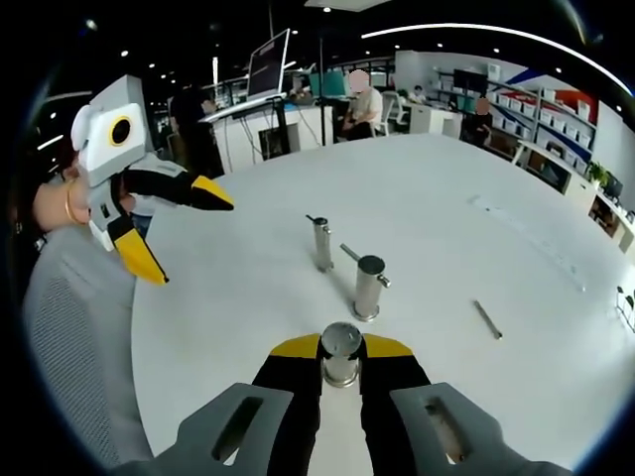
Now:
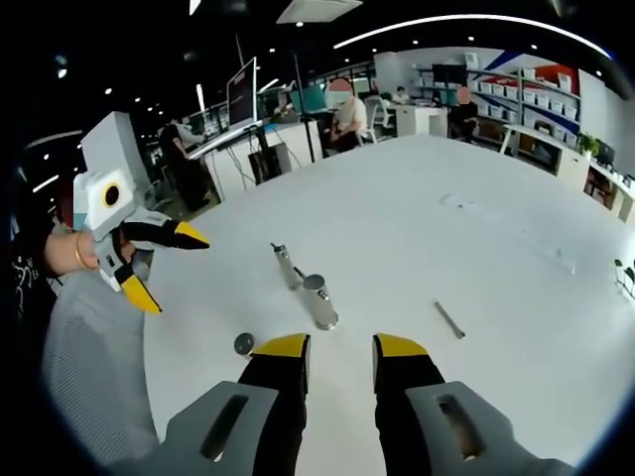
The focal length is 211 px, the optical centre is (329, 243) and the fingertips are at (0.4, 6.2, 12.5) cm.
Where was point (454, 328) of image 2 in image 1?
[492, 328]
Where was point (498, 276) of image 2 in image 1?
[526, 282]
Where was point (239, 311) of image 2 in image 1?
[254, 292]
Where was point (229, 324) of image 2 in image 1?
[240, 306]
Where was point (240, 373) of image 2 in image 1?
[255, 374]
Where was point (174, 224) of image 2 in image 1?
[190, 177]
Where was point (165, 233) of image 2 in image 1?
[177, 187]
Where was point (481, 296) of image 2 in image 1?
[514, 299]
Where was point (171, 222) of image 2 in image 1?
[187, 175]
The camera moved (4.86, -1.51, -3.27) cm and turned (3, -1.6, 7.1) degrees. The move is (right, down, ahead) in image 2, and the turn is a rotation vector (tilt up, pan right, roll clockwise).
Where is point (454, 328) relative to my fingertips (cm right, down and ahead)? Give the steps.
Same point in image 1: (492, 328)
Lens distortion: too large to triangulate
Depth: about 17.6 cm
Right of the camera: about 12.7 cm
Down from the camera: about 8.8 cm
From the fingertips = (right, down, depth) - fingertips = (12.7, 8.8, 17.6) - (0.4, 6.2, 12.5) = (12.3, 2.6, 5.1) cm
Between the fingers? no
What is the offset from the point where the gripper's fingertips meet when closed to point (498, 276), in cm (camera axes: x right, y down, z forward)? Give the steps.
Same point in image 1: (526, 282)
Lens distortion: too large to triangulate
Depth: about 20.8 cm
Right of the camera: about 22.0 cm
Down from the camera: about 4.3 cm
From the fingertips = (right, down, depth) - fingertips = (22.0, 4.3, 20.8) - (0.4, 6.2, 12.5) = (21.6, -1.9, 8.3) cm
Between the fingers? no
